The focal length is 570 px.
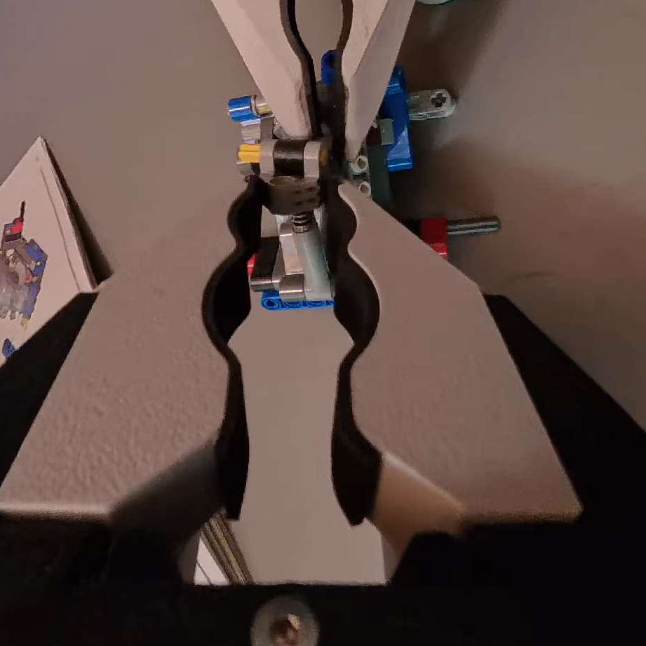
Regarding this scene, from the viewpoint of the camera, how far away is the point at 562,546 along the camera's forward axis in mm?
67

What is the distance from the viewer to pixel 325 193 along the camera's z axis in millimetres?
139

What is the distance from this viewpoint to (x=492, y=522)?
68mm

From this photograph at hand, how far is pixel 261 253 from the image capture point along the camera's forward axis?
0.545 feet

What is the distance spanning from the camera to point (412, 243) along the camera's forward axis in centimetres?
10.9

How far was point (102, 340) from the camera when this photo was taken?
0.09 metres

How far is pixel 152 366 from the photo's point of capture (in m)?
0.08

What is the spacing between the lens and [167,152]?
0.784 ft
